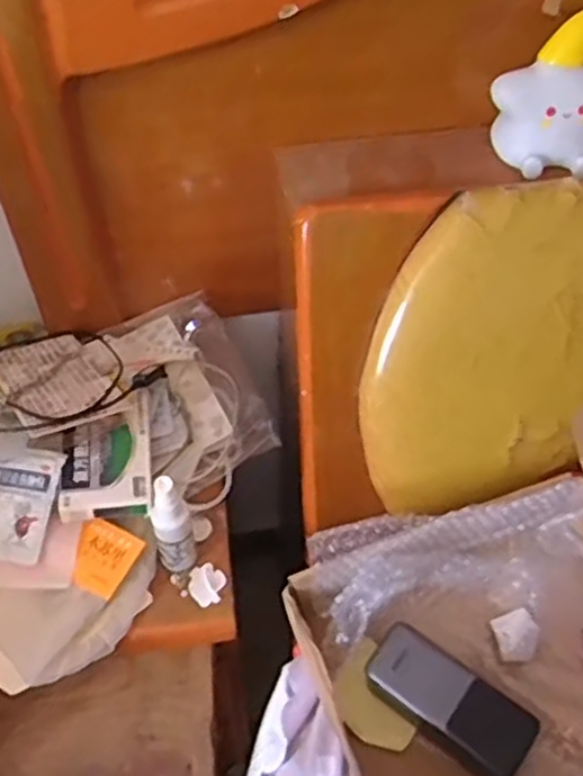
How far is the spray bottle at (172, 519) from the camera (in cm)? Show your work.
Opposite edges: (160, 476), (184, 574)
Actual span ≈ 8.2 cm
Span in pixels = √((184 - 160)² + (574 - 476)²) = 101 px
Focal length ≈ 770 px
Distance from the camera = focal length × actual span / span in pixels = 770 × 8.2 / 101 = 62.5 cm
